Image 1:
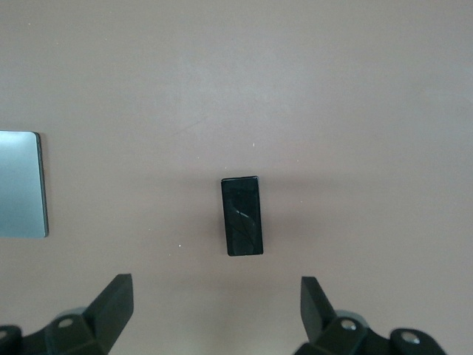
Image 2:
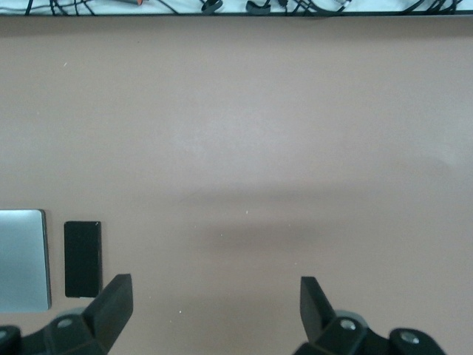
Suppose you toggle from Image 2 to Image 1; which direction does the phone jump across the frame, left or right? Right
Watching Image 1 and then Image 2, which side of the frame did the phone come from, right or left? Right
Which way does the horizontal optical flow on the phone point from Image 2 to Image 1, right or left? Right
